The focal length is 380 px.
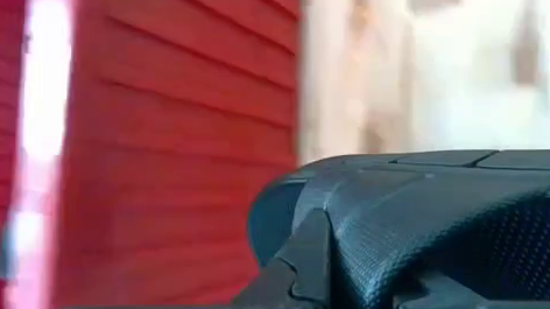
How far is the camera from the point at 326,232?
0.086 metres

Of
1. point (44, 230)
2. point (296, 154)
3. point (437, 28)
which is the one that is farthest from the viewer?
point (296, 154)

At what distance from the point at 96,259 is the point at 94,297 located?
0.018 meters

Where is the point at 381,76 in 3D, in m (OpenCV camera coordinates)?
(0.081, -0.059, 0.280)

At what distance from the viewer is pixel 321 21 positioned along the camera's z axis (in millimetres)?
320

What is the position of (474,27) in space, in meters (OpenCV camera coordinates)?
(0.132, -0.084, 0.240)

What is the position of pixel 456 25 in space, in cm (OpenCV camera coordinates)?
(12.3, -8.8, 24.8)

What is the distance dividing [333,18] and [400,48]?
0.068 metres

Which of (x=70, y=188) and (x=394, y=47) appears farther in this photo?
(x=394, y=47)

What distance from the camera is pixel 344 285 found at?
0.072 m

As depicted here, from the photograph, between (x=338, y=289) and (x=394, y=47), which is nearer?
(x=338, y=289)

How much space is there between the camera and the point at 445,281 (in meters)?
0.062

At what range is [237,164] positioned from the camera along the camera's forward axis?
26.4 centimetres

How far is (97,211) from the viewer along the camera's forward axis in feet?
0.607

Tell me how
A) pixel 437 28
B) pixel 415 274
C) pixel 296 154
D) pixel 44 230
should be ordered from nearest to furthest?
pixel 415 274 → pixel 44 230 → pixel 437 28 → pixel 296 154

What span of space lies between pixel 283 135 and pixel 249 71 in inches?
2.37

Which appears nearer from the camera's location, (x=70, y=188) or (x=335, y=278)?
(x=335, y=278)

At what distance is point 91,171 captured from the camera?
0.183m

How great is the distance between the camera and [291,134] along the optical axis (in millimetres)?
317

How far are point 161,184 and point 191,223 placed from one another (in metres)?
0.032

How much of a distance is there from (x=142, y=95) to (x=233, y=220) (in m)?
0.103

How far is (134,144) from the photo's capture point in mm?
202

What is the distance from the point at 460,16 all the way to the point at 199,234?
0.224 meters
